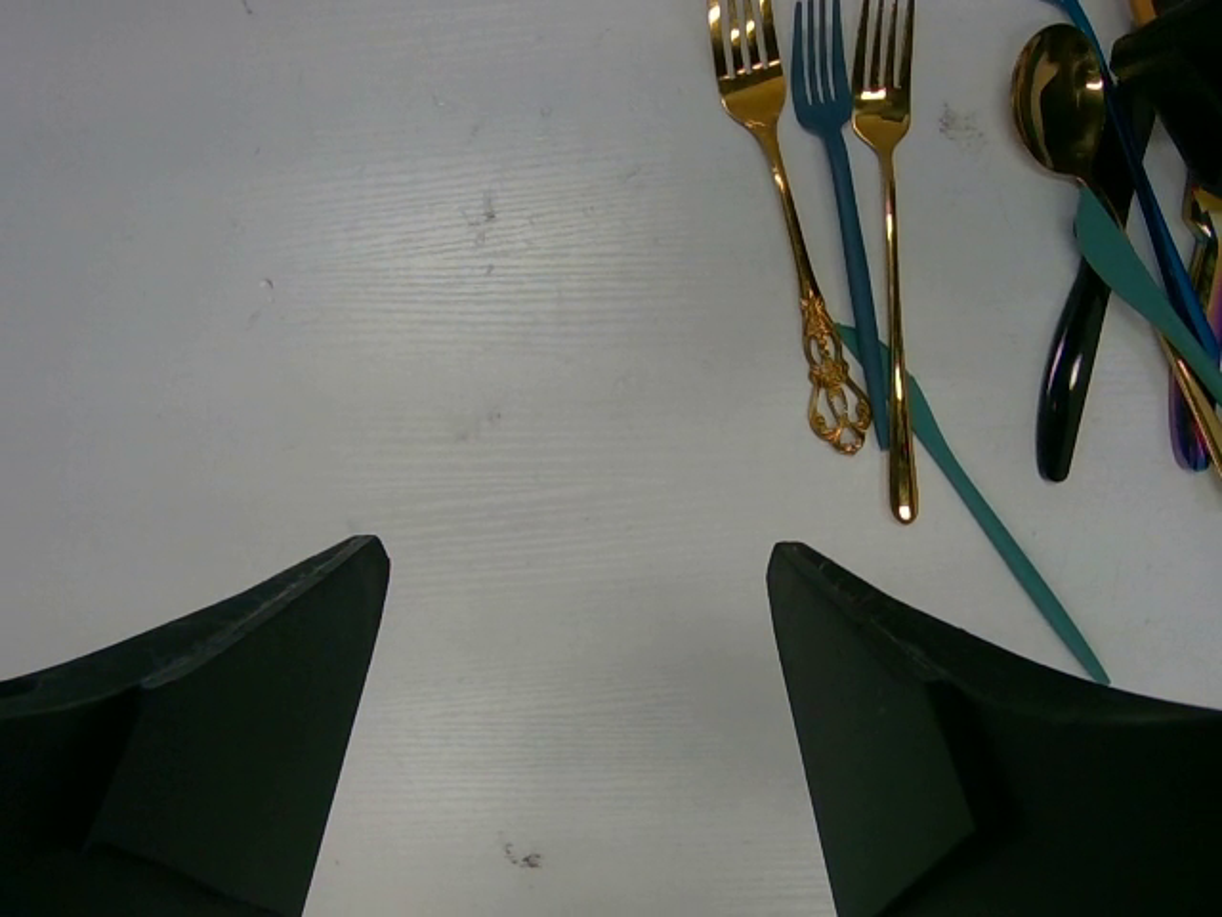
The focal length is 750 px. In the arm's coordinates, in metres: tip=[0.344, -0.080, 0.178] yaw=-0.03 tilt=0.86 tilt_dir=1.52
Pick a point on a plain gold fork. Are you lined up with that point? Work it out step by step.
Plain gold fork: pixel (888, 251)
Going straight down, the gripper lands at: (582, 503)
Offset right in the image ≈ 0.124 m
Offset up in the image ≈ 0.103 m
Image right, in the arm's axes = (cos(yaw), sin(yaw)) = (cos(-0.03), sin(-0.03)) = (1.000, -0.030)
Image up, in the arm's axes = (-sin(yaw), cos(yaw)) = (0.030, 1.000)
Move = offset right · image right + offset up · image up = 0.124 · (1.000, -0.030) + 0.103 · (0.030, 1.000) = (0.127, 0.099) m
Target = tip + move = (0.344, -0.080) + (0.127, 0.099) = (0.471, 0.019) m
Length of the move = √(0.127² + 0.099²) = 0.161 m
Lined up (within 0.02 m)? 0.161 ≥ 0.02, so no
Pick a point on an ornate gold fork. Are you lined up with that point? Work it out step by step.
Ornate gold fork: pixel (774, 172)
Going straight down, the gripper lands at: (582, 503)
Offset right in the image ≈ 0.077 m
Offset up in the image ≈ 0.134 m
Image right, in the arm's axes = (cos(yaw), sin(yaw)) = (cos(-0.03), sin(-0.03)) = (1.000, -0.030)
Image up, in the arm's axes = (-sin(yaw), cos(yaw)) = (0.030, 1.000)
Move = offset right · image right + offset up · image up = 0.077 · (1.000, -0.030) + 0.134 · (0.030, 1.000) = (0.081, 0.132) m
Target = tip + move = (0.344, -0.080) + (0.081, 0.132) = (0.425, 0.052) m
Length of the move = √(0.081² + 0.132²) = 0.155 m
Lined up (within 0.02 m)? 0.155 ≥ 0.02, so no
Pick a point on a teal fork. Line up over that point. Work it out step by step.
Teal fork: pixel (841, 191)
Going straight down, the gripper lands at: (582, 503)
Offset right in the image ≈ 0.104 m
Offset up in the image ≈ 0.126 m
Image right, in the arm's axes = (cos(yaw), sin(yaw)) = (cos(-0.03), sin(-0.03)) = (1.000, -0.030)
Image up, in the arm's axes = (-sin(yaw), cos(yaw)) = (0.030, 1.000)
Move = offset right · image right + offset up · image up = 0.104 · (1.000, -0.030) + 0.126 · (0.030, 1.000) = (0.108, 0.123) m
Target = tip + move = (0.344, -0.080) + (0.108, 0.123) = (0.452, 0.043) m
Length of the move = √(0.108² + 0.123²) = 0.164 m
Already lined up (within 0.02 m)? 0.164 ≥ 0.02, so no
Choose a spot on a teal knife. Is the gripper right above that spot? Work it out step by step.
Teal knife: pixel (974, 507)
Going straight down, the gripper lands at: (582, 503)
Offset right in the image ≈ 0.163 m
Offset up in the image ≈ -0.001 m
Image right, in the arm's axes = (cos(yaw), sin(yaw)) = (cos(-0.03), sin(-0.03)) = (1.000, -0.030)
Image up, in the arm's axes = (-sin(yaw), cos(yaw)) = (0.030, 1.000)
Move = offset right · image right + offset up · image up = 0.163 · (1.000, -0.030) + (-0.001) · (0.030, 1.000) = (0.163, -0.006) m
Target = tip + move = (0.344, -0.080) + (0.163, -0.006) = (0.507, -0.086) m
Length of the move = √(0.163² + (-0.006)²) = 0.163 m
Lined up (within 0.02 m)? 0.163 ≥ 0.02, so no
